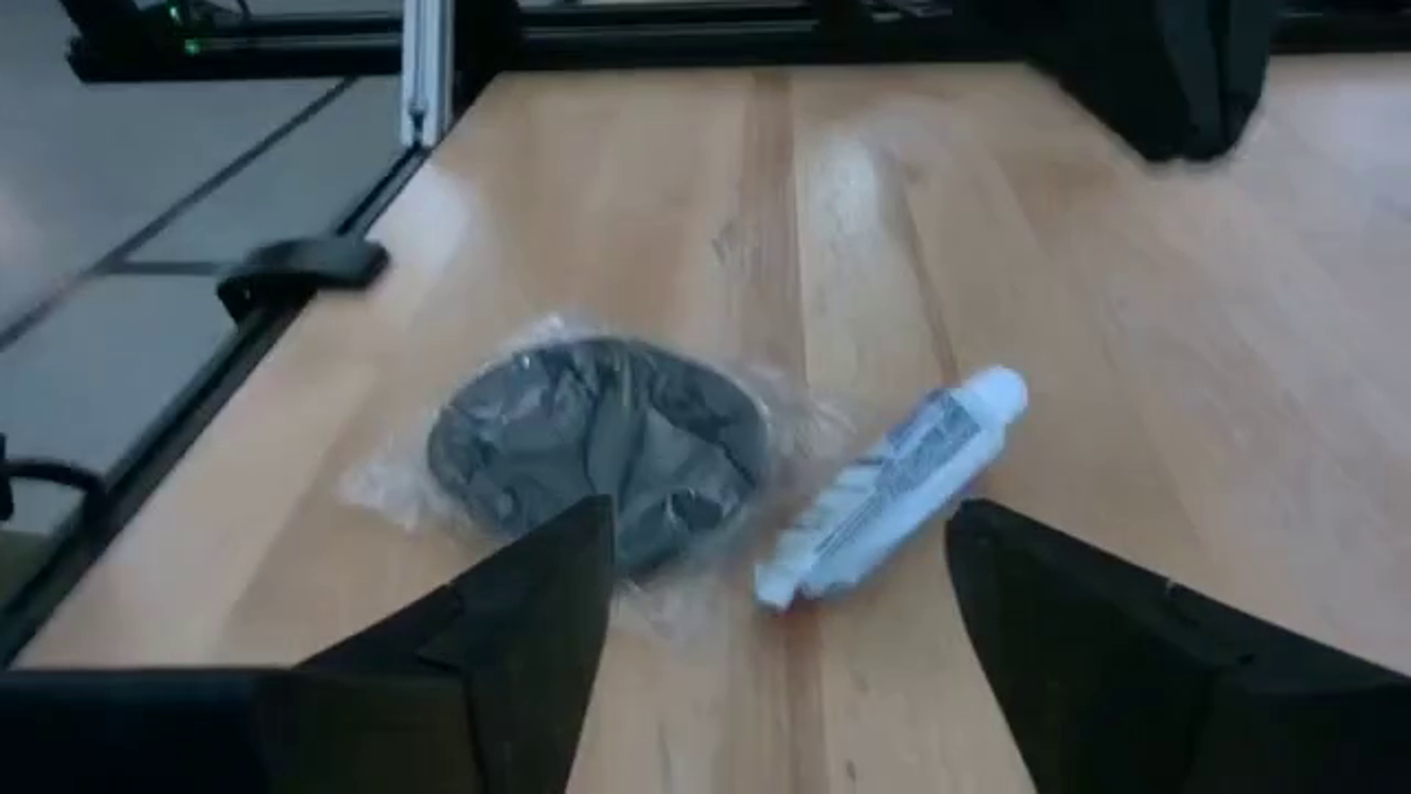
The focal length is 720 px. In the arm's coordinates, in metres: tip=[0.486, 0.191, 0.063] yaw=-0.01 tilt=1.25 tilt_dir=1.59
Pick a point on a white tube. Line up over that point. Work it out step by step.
White tube: pixel (918, 466)
Going straight down, the gripper lands at: (783, 713)
Gap right in the picture ≈ 0.036 m
Gap up in the picture ≈ 0.048 m
Picture right, in the arm's axes = (cos(yaw), sin(yaw)) = (cos(-0.01), sin(-0.01)) = (1.000, -0.010)
Picture up, in the arm's axes = (-sin(yaw), cos(yaw)) = (0.010, 1.000)
Move = gap right × picture right + gap up × picture up = 0.036 × (1.000, -0.010) + 0.048 × (0.010, 1.000) = (0.036, 0.048) m
Target = tip + move = (0.486, 0.191) + (0.036, 0.048) = (0.522, 0.239) m
Length of the move = √(0.036² + 0.048²) = 0.060 m
Lined up before moving (within 0.02 m)? 0.060 ≥ 0.02, so no
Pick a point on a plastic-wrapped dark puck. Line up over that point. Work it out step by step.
Plastic-wrapped dark puck: pixel (600, 415)
Going straight down, the gripper lands at: (783, 713)
Gap right in the picture ≈ -0.043 m
Gap up in the picture ≈ 0.076 m
Picture right, in the arm's axes = (cos(yaw), sin(yaw)) = (cos(-0.01), sin(-0.01)) = (1.000, -0.010)
Picture up, in the arm's axes = (-sin(yaw), cos(yaw)) = (0.010, 1.000)
Move = gap right × picture right + gap up × picture up = -0.043 × (1.000, -0.010) + 0.076 × (0.010, 1.000) = (-0.042, 0.076) m
Target = tip + move = (0.486, 0.191) + (-0.042, 0.076) = (0.444, 0.267) m
Length of the move = √((-0.042)² + 0.076²) = 0.087 m
Lined up before moving (within 0.02 m)? 0.087 ≥ 0.02, so no
